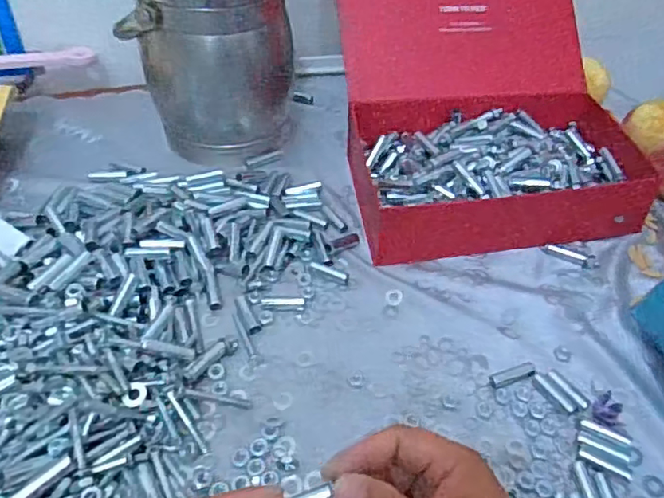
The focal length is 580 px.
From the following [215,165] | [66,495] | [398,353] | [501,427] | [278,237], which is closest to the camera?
[66,495]

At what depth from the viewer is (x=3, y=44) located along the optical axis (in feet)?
2.401

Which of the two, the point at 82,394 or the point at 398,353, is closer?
the point at 82,394

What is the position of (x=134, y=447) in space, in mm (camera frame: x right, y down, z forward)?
(-134, 136, 440)

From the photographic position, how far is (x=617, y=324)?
1.683ft

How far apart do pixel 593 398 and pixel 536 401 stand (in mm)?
47

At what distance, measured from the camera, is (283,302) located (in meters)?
0.541

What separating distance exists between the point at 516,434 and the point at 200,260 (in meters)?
0.316

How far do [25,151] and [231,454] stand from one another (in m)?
0.445

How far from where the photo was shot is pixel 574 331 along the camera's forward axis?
511mm

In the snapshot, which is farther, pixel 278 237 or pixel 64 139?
pixel 64 139

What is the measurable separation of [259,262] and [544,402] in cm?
28.1

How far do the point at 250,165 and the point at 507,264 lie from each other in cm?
30.9

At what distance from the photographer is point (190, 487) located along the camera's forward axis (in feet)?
1.414

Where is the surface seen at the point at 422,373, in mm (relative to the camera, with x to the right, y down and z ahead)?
(78, 103, 492)

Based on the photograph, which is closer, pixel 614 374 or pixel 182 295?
pixel 614 374

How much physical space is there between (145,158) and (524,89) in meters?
0.465

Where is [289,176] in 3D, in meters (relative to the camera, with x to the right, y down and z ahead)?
(-0.046, -0.084, 0.667)

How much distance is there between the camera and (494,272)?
0.563 meters

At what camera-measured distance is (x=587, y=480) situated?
0.418m

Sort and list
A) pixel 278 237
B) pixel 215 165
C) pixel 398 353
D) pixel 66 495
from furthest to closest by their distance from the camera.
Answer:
pixel 215 165
pixel 278 237
pixel 398 353
pixel 66 495

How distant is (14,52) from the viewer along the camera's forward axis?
0.743 metres

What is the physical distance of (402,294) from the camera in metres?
0.550
